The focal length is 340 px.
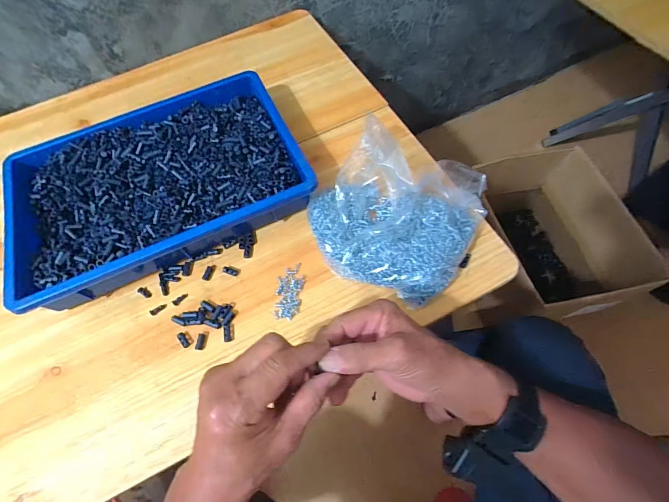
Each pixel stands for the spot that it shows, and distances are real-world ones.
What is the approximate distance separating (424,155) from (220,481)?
18.12 inches

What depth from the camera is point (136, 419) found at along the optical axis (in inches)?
14.49

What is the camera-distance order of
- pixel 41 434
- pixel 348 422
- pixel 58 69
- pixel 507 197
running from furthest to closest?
pixel 507 197, pixel 348 422, pixel 58 69, pixel 41 434

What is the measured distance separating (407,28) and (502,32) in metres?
0.353

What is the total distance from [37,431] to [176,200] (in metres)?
0.291

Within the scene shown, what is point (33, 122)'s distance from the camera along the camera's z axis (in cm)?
59.4

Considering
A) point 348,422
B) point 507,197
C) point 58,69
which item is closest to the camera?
point 58,69

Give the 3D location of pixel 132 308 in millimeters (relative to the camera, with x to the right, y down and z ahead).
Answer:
(-250, 71, 421)

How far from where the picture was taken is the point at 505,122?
5.663 ft

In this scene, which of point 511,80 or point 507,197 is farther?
point 511,80

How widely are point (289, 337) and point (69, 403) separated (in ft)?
0.826

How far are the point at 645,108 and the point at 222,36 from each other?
1104mm

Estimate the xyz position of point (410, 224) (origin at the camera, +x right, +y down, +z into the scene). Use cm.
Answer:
(9.3, -3.3, 41.7)

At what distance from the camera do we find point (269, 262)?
1.442 ft

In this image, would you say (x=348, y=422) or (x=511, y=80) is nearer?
(x=348, y=422)

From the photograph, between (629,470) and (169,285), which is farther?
(169,285)

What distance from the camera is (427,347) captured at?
10.94 inches

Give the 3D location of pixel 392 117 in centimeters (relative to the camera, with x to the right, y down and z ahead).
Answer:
(9.1, -20.9, 53.3)

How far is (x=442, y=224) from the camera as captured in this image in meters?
0.401

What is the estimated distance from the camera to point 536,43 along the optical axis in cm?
107.7

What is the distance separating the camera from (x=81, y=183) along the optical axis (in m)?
0.457

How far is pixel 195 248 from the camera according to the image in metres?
0.440

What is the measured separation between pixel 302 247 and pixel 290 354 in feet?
0.696
